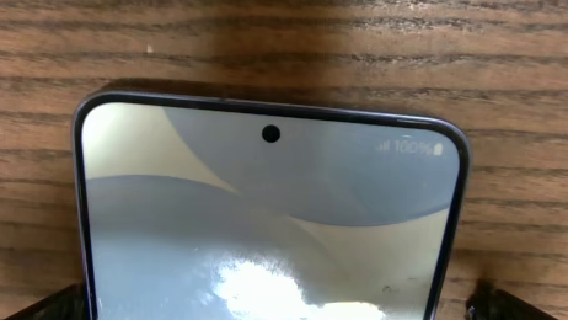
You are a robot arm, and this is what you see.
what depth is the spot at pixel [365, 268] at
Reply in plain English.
Roughly 8.9 centimeters from the viewpoint.
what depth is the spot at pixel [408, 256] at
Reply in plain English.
Roughly 8.7 centimeters from the viewpoint.
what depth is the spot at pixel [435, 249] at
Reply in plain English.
Roughly 8.7 centimeters from the viewpoint.
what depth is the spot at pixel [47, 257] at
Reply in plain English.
Roughly 9.3 centimeters from the viewpoint.
